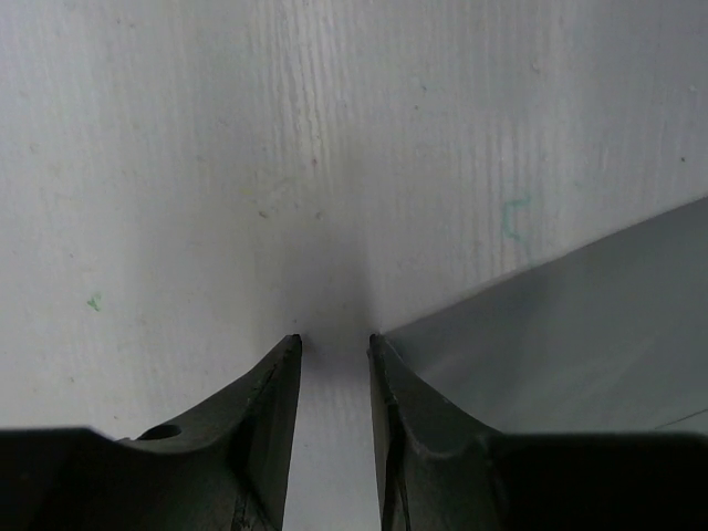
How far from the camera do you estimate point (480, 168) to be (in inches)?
5.37

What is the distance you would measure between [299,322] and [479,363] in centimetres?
6.5

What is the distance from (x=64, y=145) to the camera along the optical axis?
0.14m

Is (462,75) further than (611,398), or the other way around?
(611,398)

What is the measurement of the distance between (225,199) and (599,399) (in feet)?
0.48

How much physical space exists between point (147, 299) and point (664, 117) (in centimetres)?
17.8

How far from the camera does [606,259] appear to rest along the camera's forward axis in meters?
0.14

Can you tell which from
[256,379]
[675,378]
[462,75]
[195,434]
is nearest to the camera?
[195,434]

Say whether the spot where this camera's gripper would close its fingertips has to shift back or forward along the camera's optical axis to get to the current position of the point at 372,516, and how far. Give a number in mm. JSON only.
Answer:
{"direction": "forward", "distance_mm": 20}

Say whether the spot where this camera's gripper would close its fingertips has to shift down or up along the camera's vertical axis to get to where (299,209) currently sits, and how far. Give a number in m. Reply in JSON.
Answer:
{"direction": "up", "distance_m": 0.044}

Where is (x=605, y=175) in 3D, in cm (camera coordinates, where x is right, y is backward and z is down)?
(7.8, -13.6, -3.0)

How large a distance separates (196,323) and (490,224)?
0.11m

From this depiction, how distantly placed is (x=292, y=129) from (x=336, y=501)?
0.454 feet

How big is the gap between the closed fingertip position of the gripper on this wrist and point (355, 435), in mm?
39

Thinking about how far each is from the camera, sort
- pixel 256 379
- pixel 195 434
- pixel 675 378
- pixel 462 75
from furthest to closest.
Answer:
pixel 675 378
pixel 462 75
pixel 256 379
pixel 195 434

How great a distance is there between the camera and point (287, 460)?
4.38 inches

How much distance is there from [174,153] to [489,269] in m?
0.11

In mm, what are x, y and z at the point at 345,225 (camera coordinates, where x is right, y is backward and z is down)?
(-5, -142, -14)

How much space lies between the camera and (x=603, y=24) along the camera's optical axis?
12.6 centimetres

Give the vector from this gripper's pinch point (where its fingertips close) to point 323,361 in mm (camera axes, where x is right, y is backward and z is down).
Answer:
(-5, -5, 8)

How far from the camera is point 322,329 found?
0.493 feet

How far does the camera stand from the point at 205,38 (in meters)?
0.13

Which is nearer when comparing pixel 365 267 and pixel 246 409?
pixel 246 409

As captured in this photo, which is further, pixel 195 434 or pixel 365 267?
pixel 365 267

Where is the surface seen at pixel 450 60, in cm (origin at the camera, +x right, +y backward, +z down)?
(2.7, -12.9, -6.3)

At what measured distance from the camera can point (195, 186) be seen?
14.0 cm

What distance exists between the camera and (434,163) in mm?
136
